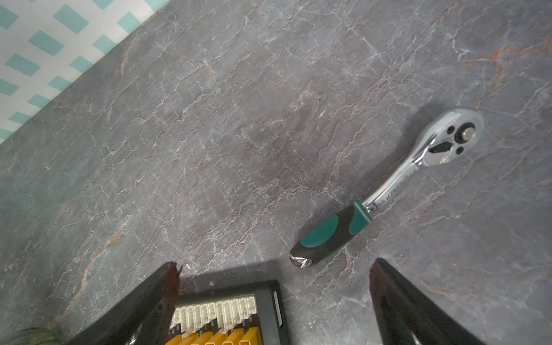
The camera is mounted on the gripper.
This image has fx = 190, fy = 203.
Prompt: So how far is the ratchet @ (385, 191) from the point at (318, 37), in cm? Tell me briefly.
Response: That's roughly 15.8 centimetres.

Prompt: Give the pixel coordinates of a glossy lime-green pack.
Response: I can't answer that: there isn't a glossy lime-green pack in the photo.

